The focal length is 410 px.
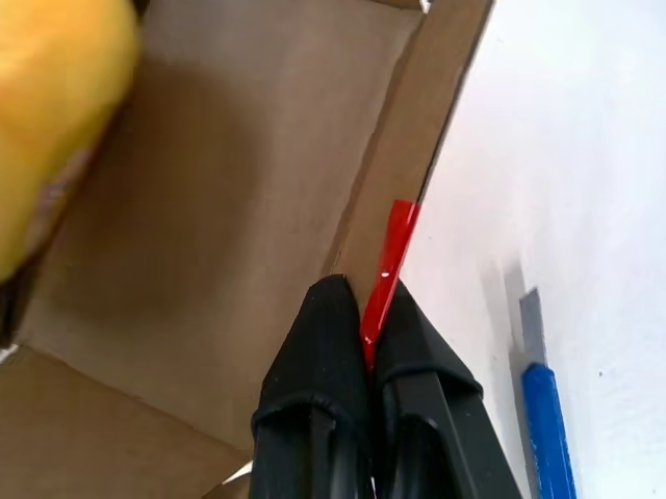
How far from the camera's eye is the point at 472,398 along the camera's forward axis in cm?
6.1

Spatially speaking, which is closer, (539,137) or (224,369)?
(224,369)

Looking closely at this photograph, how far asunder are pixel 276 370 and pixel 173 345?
0.11 m

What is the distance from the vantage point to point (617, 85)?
0.646ft

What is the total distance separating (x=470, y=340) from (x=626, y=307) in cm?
7.7

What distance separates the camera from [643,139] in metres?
0.20

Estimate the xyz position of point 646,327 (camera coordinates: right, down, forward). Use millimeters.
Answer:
(153, 39, 193)

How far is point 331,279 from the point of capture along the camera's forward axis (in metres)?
0.09

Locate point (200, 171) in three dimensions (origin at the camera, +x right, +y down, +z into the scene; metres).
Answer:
(-0.048, -0.029, 0.159)

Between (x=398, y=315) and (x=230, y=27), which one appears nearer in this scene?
(x=398, y=315)

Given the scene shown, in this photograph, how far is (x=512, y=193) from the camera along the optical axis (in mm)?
195

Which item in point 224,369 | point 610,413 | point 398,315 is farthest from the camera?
point 610,413

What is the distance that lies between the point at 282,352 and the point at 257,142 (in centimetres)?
11.1

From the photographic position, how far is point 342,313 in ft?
0.23

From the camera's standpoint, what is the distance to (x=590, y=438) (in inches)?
7.49

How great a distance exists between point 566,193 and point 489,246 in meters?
0.05

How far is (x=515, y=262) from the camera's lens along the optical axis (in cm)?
19.3

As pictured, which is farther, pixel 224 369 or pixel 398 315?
pixel 224 369

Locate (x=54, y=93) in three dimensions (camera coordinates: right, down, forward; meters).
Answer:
(-0.076, -0.043, 0.115)

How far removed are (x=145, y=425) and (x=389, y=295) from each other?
0.421ft

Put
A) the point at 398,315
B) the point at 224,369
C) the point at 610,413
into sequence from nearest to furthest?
the point at 398,315 < the point at 224,369 < the point at 610,413

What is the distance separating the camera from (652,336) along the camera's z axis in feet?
0.63

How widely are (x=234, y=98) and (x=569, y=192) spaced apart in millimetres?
160
